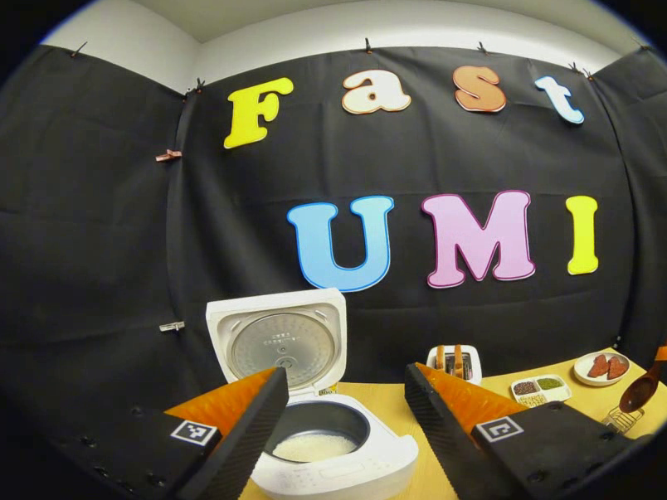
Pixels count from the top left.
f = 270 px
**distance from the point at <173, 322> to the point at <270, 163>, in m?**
0.758m.

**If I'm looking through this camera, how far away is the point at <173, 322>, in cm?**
84.3cm.

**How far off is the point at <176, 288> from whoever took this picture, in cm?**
87.3cm.

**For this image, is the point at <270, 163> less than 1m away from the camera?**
Yes.

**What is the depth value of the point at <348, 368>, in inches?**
31.1in.

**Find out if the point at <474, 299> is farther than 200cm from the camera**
No.

